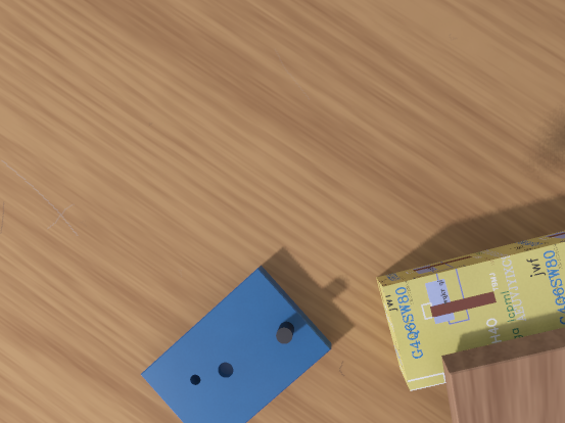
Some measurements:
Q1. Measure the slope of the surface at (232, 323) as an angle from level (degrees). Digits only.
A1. 0

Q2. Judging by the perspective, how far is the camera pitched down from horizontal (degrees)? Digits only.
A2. 85

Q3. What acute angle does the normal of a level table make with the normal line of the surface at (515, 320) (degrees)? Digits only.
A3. 0

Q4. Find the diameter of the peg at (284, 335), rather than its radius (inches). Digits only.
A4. 0.3

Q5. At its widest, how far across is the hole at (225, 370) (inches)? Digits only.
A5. 0.3

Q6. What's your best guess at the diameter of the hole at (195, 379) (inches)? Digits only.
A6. 0.2

